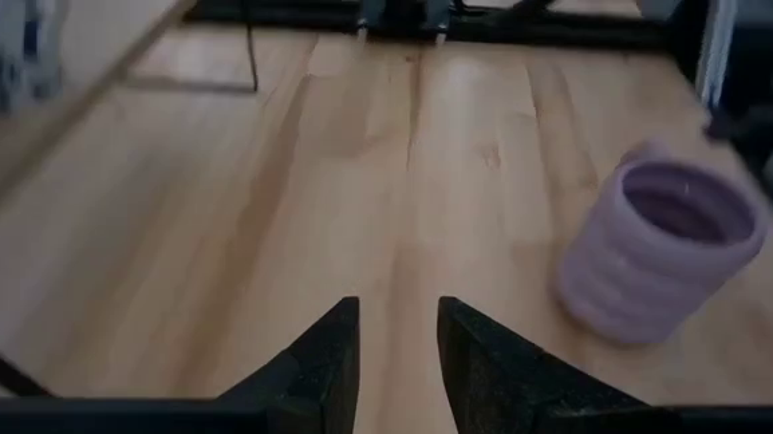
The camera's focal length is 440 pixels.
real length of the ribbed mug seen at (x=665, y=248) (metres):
0.128
